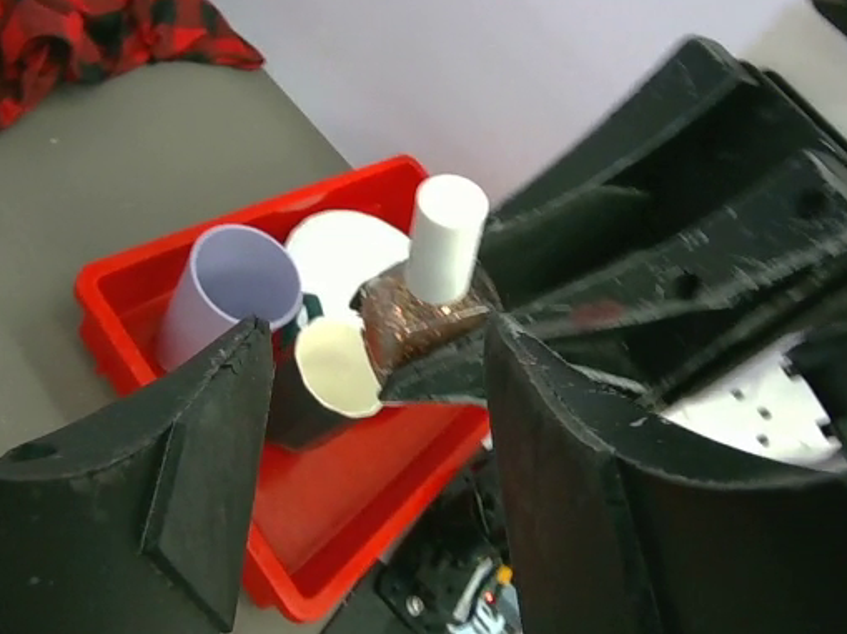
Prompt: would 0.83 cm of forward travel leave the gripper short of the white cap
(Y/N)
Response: Y

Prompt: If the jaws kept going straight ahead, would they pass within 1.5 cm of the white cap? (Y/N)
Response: N

